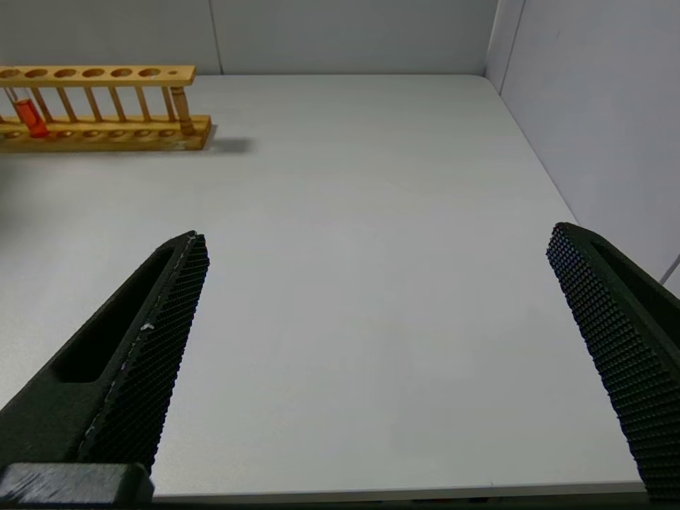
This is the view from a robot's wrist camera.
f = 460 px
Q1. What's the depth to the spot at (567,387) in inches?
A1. 12.9 inches.

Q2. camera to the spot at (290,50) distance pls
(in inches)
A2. 29.5 inches.

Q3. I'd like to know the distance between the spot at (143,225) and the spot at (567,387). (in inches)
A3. 15.1 inches.

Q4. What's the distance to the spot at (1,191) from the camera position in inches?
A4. 18.0 inches.

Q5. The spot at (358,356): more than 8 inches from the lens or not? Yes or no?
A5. Yes.

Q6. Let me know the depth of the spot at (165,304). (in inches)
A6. 3.6 inches.

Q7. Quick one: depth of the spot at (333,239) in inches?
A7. 17.4 inches.

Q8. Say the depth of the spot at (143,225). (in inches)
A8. 17.1 inches.

